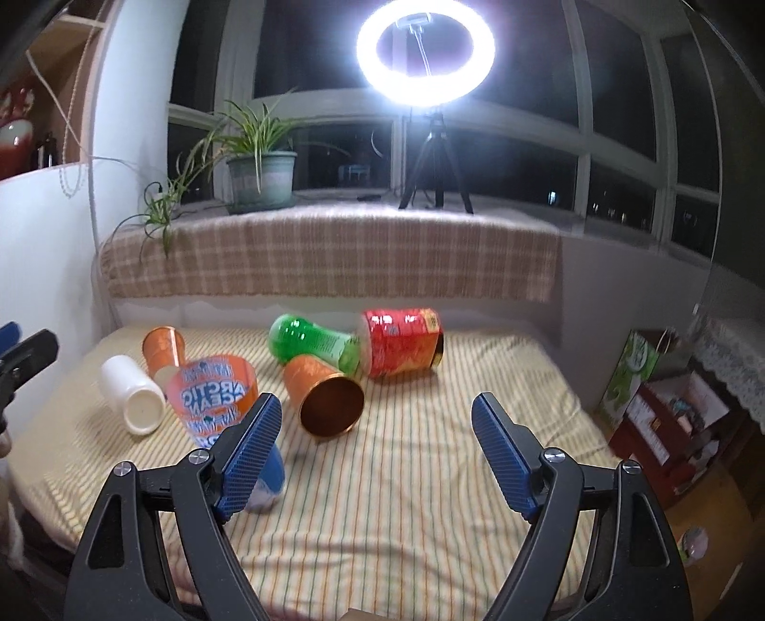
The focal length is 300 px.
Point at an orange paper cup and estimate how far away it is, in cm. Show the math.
Location: (328, 400)
Edge pixels: (308, 354), (343, 432)
Span in the image = √((343 - 308)² + (432 - 354)²) = 85 px
Physical span ≈ 9.3 cm
Depth = focal length × physical span / span in the image = 300 × 9.3 / 85 = 32.8 cm
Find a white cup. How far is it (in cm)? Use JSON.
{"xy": [134, 395], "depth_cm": 22.7}
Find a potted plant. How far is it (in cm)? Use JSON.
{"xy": [245, 139], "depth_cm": 45.0}
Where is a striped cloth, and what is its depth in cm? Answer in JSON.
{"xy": [391, 520], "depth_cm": 19.9}
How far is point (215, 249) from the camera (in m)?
0.44
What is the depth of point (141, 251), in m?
0.43
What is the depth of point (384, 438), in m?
0.28
